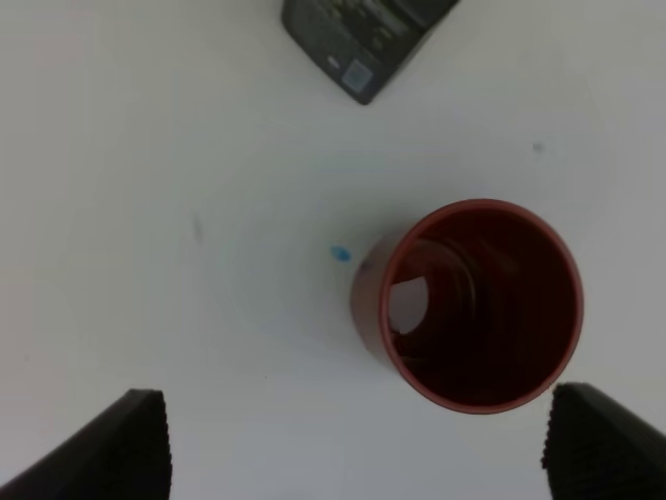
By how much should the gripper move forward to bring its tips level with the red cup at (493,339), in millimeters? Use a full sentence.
The axial distance from the jaws to the red cup at (493,339) is 147 mm.

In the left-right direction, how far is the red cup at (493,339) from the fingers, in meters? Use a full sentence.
The horizontal offset in the image from the tool tip to the red cup at (493,339) is 0.068 m to the right.

